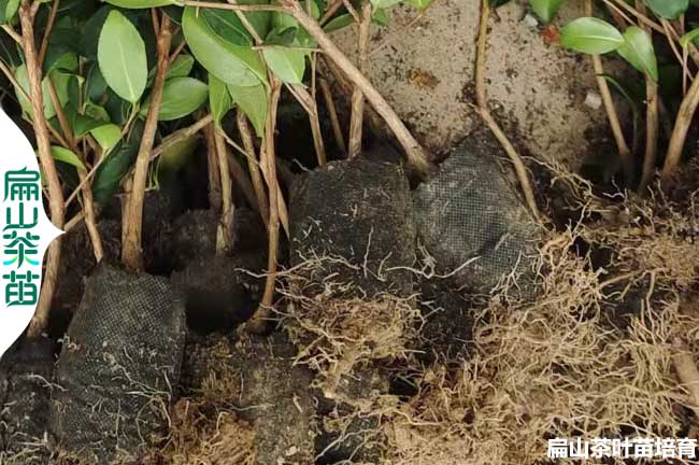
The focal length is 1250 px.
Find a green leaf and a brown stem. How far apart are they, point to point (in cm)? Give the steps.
Green leaf: pixel (123, 57), depth ≈ 77.1 cm
Brown stem: pixel (145, 156), depth ≈ 81.1 cm
Gap across the image ≈ 5.9 cm
Depth gap = 81.1 - 77.1 = 4.0 cm
Total distance = √(gap across the image² + depth gap²) = √(5.9² + 4.0²) = 7.1 cm
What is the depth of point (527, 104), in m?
0.90
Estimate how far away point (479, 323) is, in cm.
82.8
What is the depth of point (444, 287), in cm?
83.6
